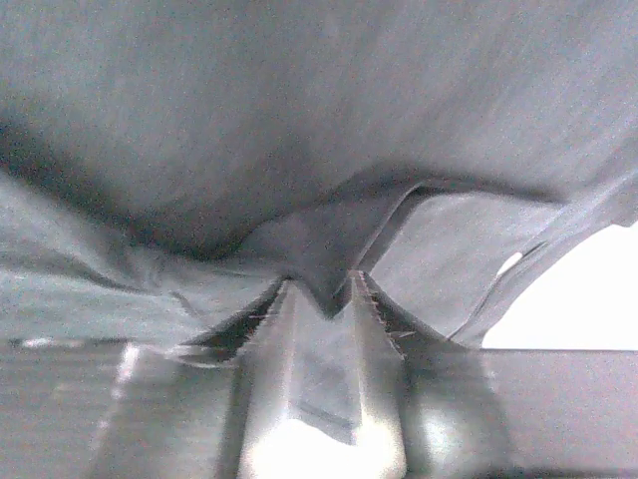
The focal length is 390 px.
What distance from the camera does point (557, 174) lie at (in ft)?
0.710

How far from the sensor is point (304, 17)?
12.7 cm

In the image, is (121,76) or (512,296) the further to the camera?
(512,296)

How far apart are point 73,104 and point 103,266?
0.067 m

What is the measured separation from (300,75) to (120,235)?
0.102m

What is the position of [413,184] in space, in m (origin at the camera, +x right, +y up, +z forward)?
(0.045, 0.024, 0.188)

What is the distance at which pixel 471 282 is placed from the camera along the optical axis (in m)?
0.257

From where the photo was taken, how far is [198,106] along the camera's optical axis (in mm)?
145

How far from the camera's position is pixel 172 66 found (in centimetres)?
13.4

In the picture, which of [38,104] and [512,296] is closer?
[38,104]

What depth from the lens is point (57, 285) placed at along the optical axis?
0.565 ft

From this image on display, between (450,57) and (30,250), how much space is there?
0.621 ft

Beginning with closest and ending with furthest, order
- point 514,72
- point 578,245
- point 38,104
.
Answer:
point 38,104 → point 514,72 → point 578,245

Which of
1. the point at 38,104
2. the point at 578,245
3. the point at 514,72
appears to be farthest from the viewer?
the point at 578,245

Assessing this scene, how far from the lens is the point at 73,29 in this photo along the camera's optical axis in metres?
0.117

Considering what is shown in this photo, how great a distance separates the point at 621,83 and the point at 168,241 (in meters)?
0.226

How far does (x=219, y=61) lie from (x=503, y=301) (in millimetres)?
241

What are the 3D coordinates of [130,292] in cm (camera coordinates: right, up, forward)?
(-8.8, -2.8, 18.1)

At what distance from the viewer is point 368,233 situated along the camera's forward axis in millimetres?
183

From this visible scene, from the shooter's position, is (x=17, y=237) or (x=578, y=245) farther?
(x=578, y=245)

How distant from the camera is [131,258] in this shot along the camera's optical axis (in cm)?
17.2

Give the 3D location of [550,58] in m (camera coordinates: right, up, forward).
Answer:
(0.100, 0.075, 0.166)

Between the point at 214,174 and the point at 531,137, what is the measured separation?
0.157 m
